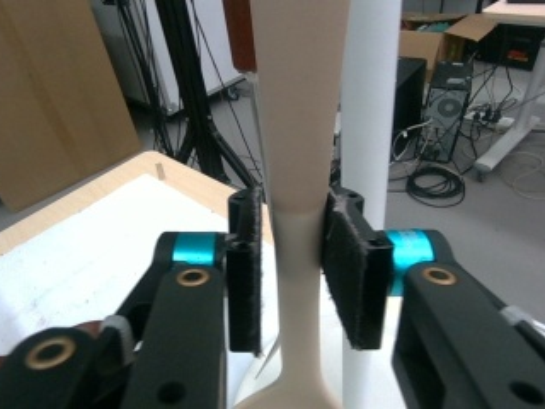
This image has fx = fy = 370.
Measure the straight-line distance from the pale handle at (x=298, y=128) to the spot at (x=544, y=155). -> The 3D distance between the pale handle at (x=298, y=128) and the spot at (x=544, y=155) comes to 193.5 centimetres.
Could you estimate how far the pale handle at (x=298, y=128) is from the camera? -> As far as I can tell, the pale handle at (x=298, y=128) is 7.8 centimetres from the camera.
When you look at this photo, can you tell me which of the two, the spot at (x=121, y=40) or the spot at (x=50, y=372), is positioned farther away from the camera that took it? -> Of the spot at (x=121, y=40) and the spot at (x=50, y=372), the camera is farther from the spot at (x=121, y=40).
